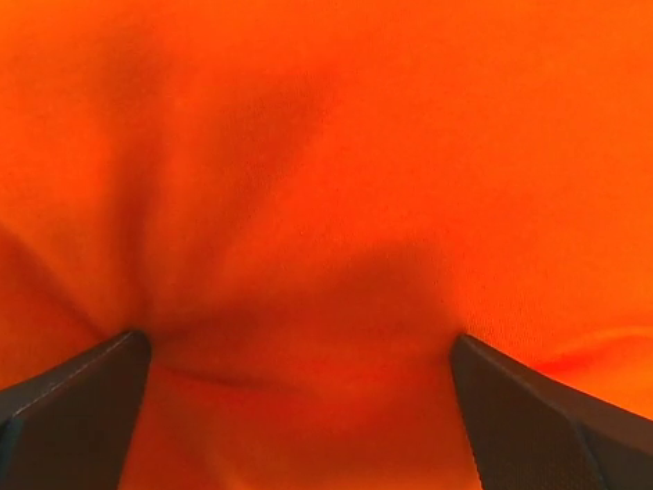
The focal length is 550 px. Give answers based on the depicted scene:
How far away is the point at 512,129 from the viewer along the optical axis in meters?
0.131

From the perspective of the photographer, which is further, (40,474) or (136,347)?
(136,347)

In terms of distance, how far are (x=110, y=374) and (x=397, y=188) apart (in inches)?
3.15

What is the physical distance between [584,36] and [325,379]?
0.337ft

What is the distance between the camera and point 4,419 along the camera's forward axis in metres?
0.081

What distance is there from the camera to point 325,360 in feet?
0.470

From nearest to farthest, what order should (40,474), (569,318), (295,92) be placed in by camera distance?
1. (40,474)
2. (295,92)
3. (569,318)

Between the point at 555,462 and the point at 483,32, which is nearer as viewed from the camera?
the point at 555,462

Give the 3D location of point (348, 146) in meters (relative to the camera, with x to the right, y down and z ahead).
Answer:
(0.005, -0.023, 0.129)

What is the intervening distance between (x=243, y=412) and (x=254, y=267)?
4.3 centimetres

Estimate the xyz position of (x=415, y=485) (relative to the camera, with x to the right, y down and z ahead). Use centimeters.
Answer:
(2.6, 6.9, 15.4)

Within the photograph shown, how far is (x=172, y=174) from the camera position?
0.125m

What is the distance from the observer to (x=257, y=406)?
146 millimetres

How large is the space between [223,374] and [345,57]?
0.085 m

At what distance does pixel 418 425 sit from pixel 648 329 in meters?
0.067

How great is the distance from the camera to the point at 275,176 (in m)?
0.128

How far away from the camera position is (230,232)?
0.130 metres

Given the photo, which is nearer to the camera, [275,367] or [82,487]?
[82,487]

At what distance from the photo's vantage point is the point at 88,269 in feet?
0.423

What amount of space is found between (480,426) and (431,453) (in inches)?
1.30

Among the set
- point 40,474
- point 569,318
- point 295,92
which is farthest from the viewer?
point 569,318

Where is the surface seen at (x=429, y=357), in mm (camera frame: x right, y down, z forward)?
(27, 30, 146)

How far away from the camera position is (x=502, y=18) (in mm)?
124
